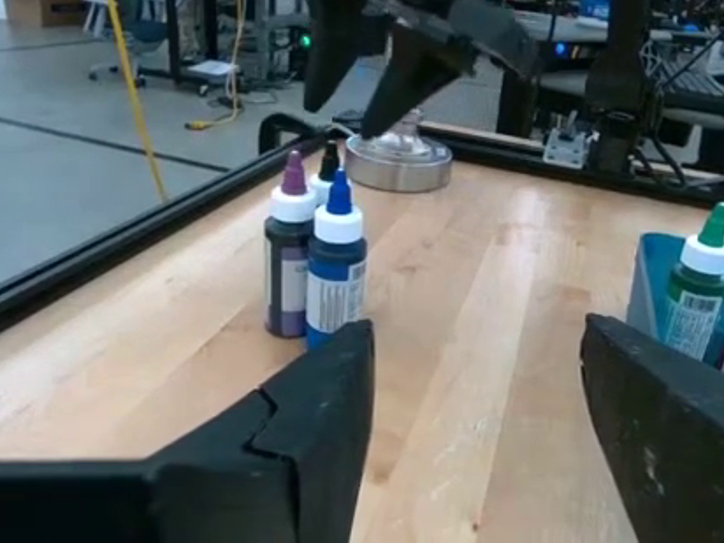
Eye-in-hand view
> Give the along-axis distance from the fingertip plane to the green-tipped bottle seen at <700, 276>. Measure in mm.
~202mm
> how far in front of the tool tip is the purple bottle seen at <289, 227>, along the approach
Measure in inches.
~8.7in
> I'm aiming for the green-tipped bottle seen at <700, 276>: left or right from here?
Right
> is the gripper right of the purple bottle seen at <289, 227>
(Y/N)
Y
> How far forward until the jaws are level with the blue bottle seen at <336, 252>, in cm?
~20.2cm
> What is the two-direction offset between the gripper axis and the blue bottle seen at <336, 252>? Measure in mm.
59mm to the left, then 65mm down
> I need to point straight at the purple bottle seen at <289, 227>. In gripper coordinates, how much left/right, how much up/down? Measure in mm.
89mm to the left, then 57mm down
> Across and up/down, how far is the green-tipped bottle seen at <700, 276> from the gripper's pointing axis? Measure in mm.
150mm to the right, then 80mm down
